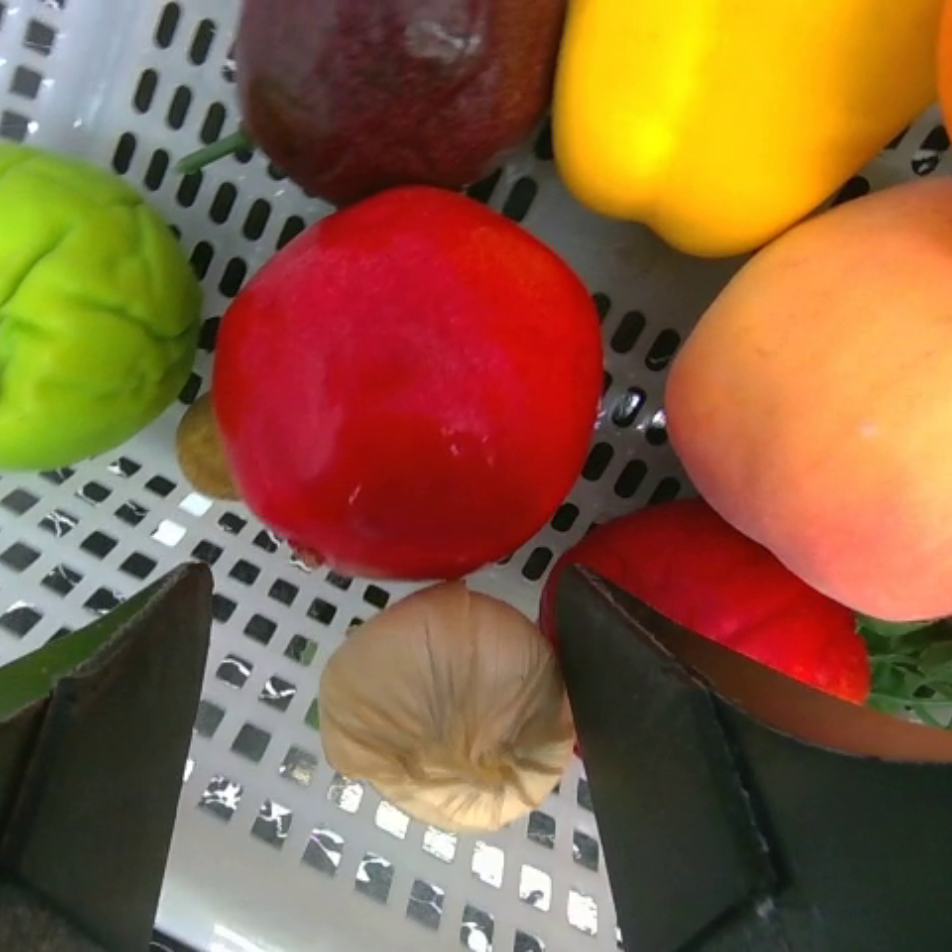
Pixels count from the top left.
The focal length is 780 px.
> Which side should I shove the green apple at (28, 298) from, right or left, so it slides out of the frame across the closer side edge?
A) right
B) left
A
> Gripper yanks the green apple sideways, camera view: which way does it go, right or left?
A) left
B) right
B
